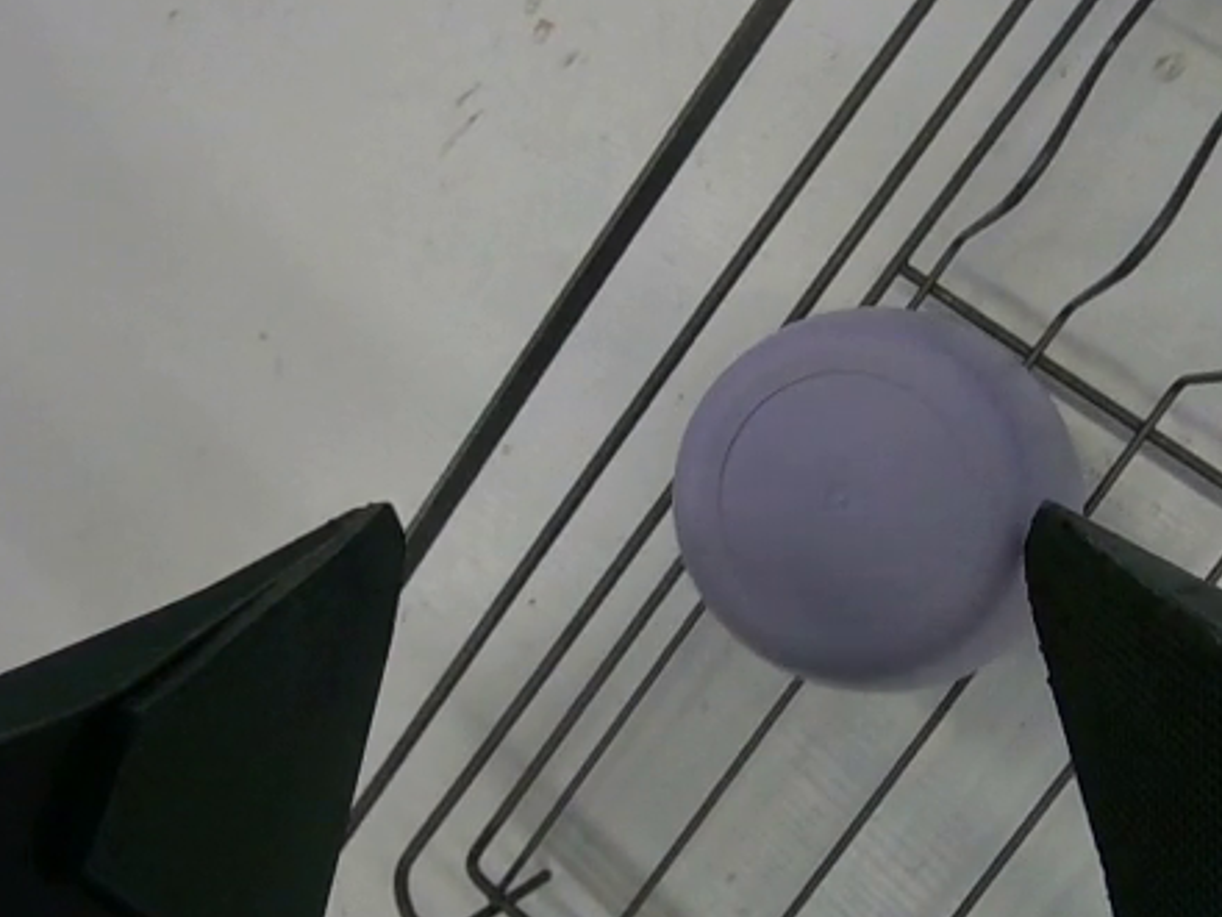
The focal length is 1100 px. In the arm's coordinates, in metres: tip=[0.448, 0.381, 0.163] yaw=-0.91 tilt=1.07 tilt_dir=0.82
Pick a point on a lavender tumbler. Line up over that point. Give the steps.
Lavender tumbler: pixel (870, 465)
Where the gripper would land: (732, 508)
Offset right in the image ≈ 0.021 m
Offset up in the image ≈ 0.006 m
Image right, in the arm's axes = (cos(yaw), sin(yaw)) = (cos(-0.91), sin(-0.91)) = (0.614, -0.790)
Image up, in the arm's axes = (-sin(yaw), cos(yaw)) = (0.790, 0.614)
Move = offset right × image right + offset up × image up = 0.021 × (0.614, -0.790) + 0.006 × (0.790, 0.614) = (0.018, -0.013) m
New position = tip + move = (0.448, 0.381) + (0.018, -0.013) = (0.466, 0.368) m
Length of the move = √(0.018² + (-0.013)²) = 0.022 m
Already lined up (within 0.02 m)? 0.022 ≥ 0.02, so no
